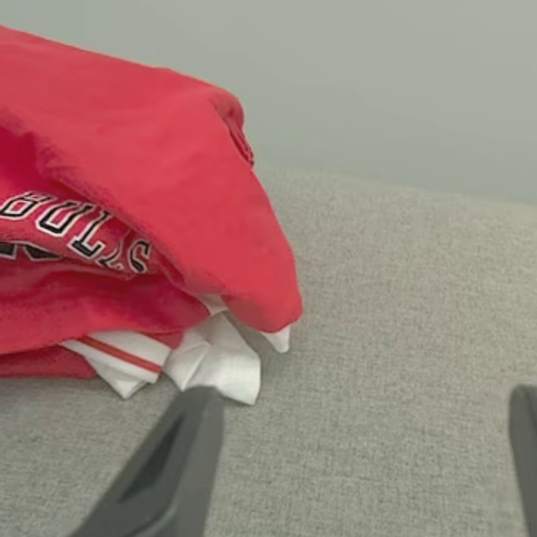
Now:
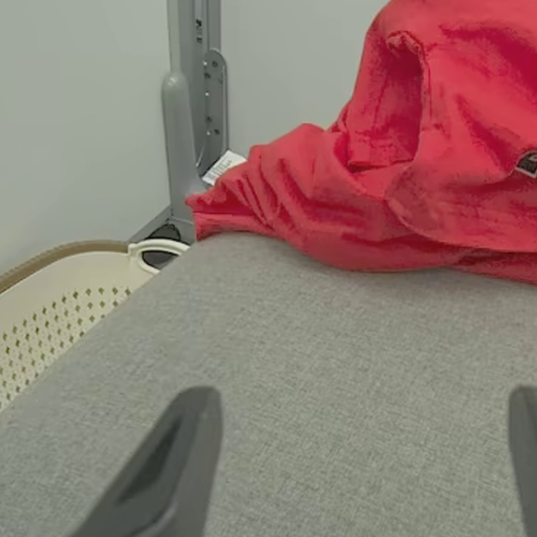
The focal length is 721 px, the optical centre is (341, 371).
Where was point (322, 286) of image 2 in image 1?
out of view
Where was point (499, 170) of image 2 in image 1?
out of view
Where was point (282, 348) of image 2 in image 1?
out of view
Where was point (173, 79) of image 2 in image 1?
out of view
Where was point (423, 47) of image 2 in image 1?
out of view
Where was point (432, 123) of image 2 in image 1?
out of view
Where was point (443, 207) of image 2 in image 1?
out of view
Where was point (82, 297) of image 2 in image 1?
out of view
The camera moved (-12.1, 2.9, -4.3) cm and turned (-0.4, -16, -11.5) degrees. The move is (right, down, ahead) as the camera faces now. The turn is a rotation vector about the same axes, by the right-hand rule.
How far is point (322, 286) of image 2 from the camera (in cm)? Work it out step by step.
Same point in image 1: out of view, so can't triangulate
Depth: about 35.1 cm
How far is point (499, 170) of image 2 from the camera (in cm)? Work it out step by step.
Same point in image 1: out of view, so can't triangulate
Depth: about 30.2 cm
